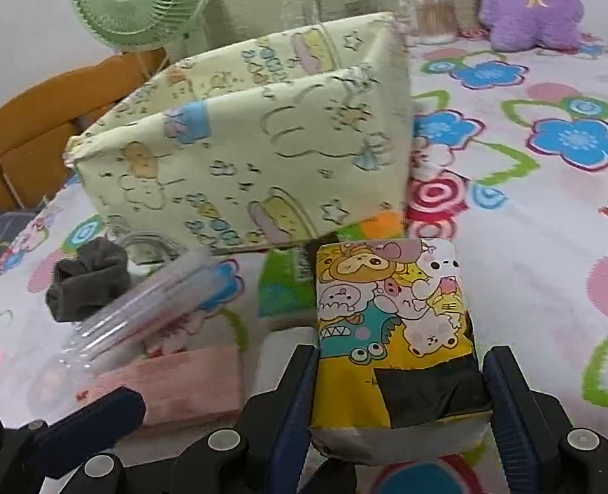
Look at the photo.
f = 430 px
Query: Which one's further back, the point at (316, 92) or the point at (281, 201)? Answer in JSON.
Result: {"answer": "point at (281, 201)"}
Query: The point at (316, 92) is how far from the point at (276, 194)? [centimeters] Answer in JSON.
Result: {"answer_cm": 6.2}
Query: Determine whether the point at (276, 194) is located at a distance greater than 10 cm from the camera. Answer in JSON.
Result: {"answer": true}
